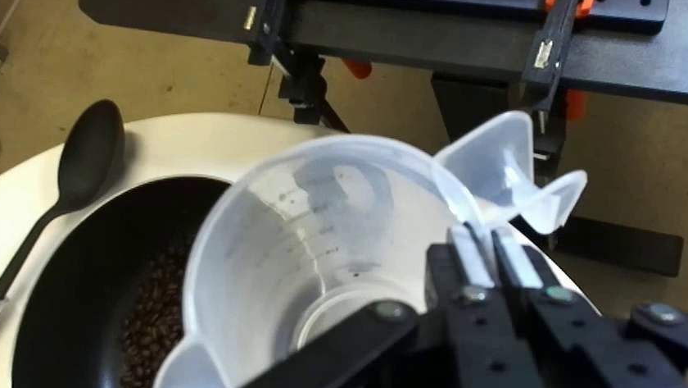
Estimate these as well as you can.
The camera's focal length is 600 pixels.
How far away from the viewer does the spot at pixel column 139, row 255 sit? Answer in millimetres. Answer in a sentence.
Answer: The spot at pixel column 139, row 255 sits about 519 mm away.
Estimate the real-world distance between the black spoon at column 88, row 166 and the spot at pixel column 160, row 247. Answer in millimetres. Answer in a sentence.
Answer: They're about 115 mm apart.
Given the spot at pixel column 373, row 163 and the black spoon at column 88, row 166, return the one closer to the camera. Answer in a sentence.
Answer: I'd say the spot at pixel column 373, row 163.
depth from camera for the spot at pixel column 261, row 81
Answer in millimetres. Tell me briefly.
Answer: 1399 mm.
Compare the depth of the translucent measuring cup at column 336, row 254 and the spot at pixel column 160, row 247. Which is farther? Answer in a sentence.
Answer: The spot at pixel column 160, row 247 is further.
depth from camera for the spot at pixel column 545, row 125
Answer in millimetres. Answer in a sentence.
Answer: The depth is 408 mm.
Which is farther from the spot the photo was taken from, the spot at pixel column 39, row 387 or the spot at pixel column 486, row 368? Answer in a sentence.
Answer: I think the spot at pixel column 39, row 387.
